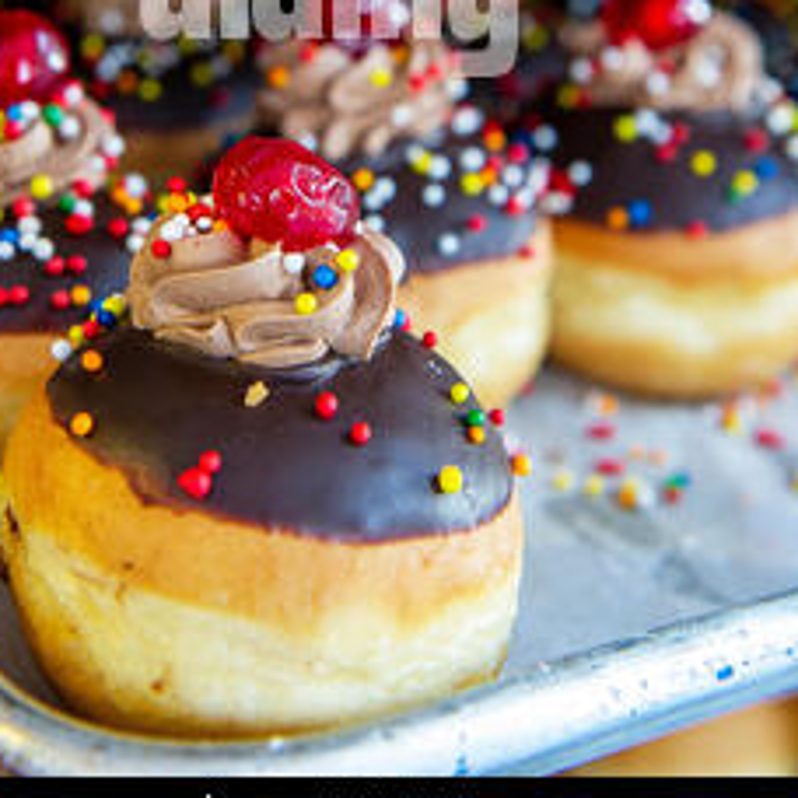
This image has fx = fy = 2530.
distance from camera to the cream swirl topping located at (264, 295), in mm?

roughly 361 mm

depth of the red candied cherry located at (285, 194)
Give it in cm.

roughly 36.1 cm

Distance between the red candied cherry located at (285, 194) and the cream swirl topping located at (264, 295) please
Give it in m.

roughly 0.015 m

